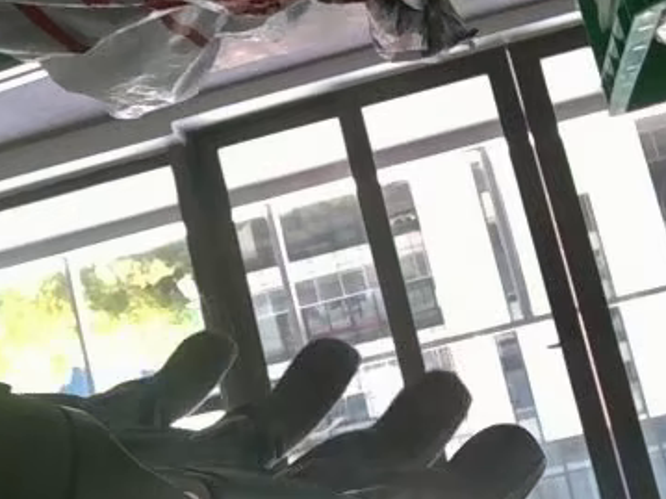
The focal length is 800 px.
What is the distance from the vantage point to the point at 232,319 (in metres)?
3.025

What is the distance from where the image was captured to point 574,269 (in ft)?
9.351

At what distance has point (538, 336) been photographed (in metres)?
2.853

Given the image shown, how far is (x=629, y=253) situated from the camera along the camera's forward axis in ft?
9.406

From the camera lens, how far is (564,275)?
2.849 m
